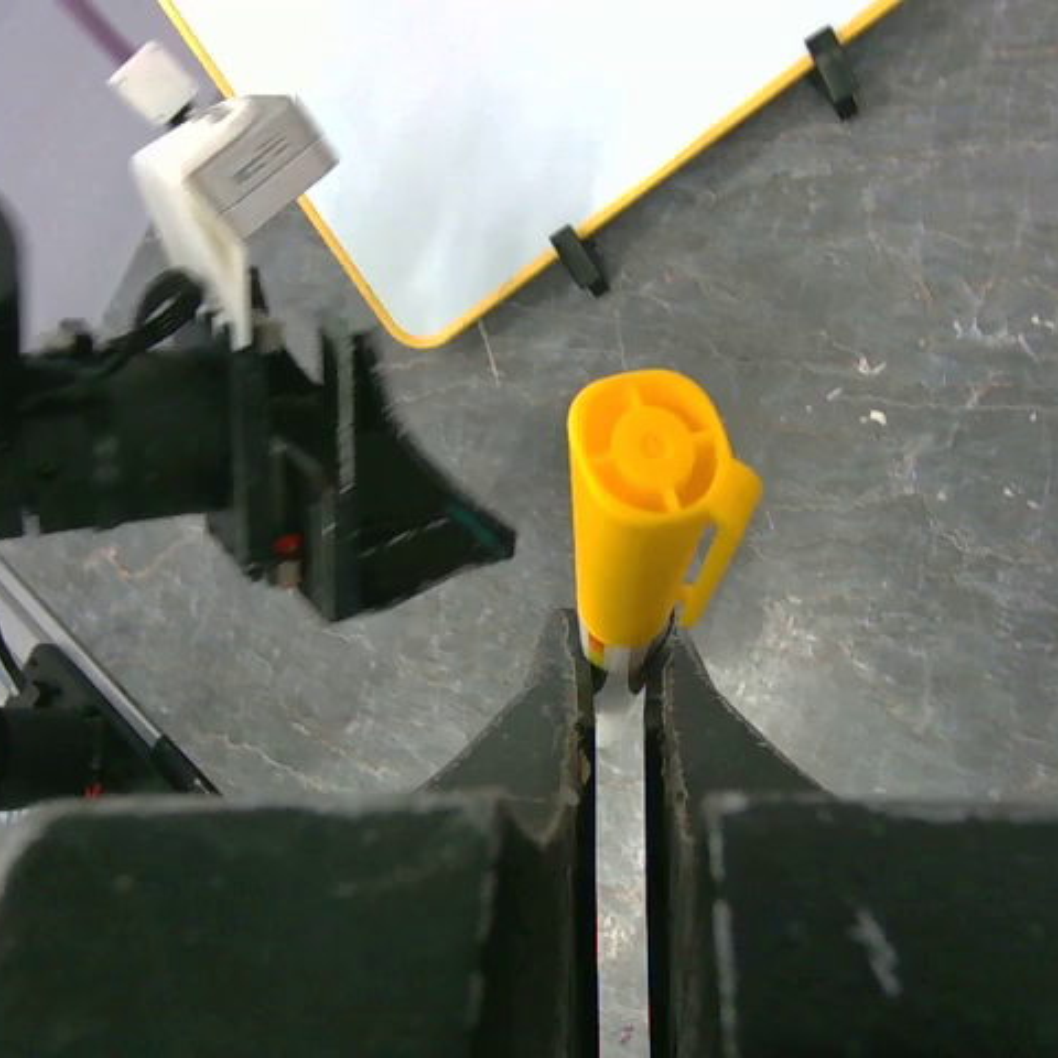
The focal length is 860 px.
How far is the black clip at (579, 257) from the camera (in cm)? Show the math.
True size ≈ 3.8 cm
Edges: (562, 230), (603, 292)
Apparent size = √((603 - 562)² + (292 - 230)²) = 74 px
Depth = focal length · true size / apparent size = 860 · 3.8 / 74 = 44.2 cm
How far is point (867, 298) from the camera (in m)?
0.394
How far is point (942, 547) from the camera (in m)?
0.356
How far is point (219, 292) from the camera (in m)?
0.266
